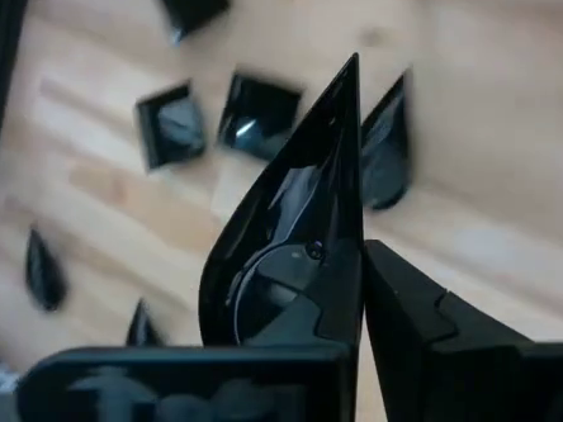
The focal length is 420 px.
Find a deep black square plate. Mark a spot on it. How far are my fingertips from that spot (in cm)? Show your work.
Where the fingertips would meet: at (370, 261), depth: about 10.9 cm
Deep black square plate: at (260, 110), depth: about 31.4 cm
Ahead = object depth - fingertip depth = 31.4 - 10.9 = 20.5 cm
Right of the fingertips: about -6.3 cm
Down from the fingertips: about -7.9 cm
Straight-line distance = sqrt(ahead^2 + right^2 + down^2) = sqrt(20.5^2 + (-6.3)^2 + (-7.9)^2) = 22.9 cm
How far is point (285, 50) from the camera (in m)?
0.315
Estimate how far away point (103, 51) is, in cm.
38.3
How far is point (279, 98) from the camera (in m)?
0.309
